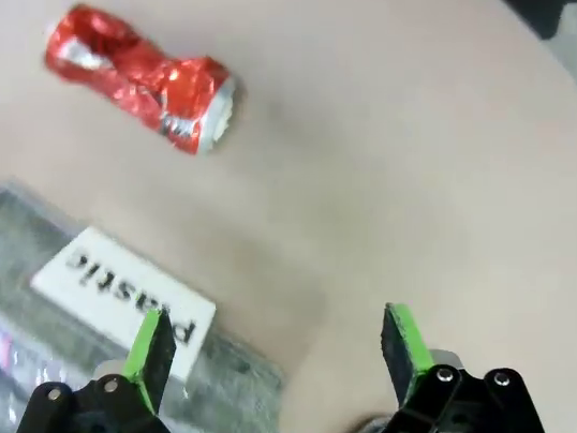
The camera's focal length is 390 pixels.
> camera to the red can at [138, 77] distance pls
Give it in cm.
21cm
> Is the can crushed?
Yes, the can is crushed.
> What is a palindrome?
A palindrome is a word or phrase that reads the same forwards and backwards.
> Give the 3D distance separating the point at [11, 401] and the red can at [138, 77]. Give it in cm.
32cm
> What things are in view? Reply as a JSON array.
["red can", "grey bin", "white label", "gripper fingers", "table"]
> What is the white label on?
The white label is on the grey bin.
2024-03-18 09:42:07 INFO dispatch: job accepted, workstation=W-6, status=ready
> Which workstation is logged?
Workstation W-6
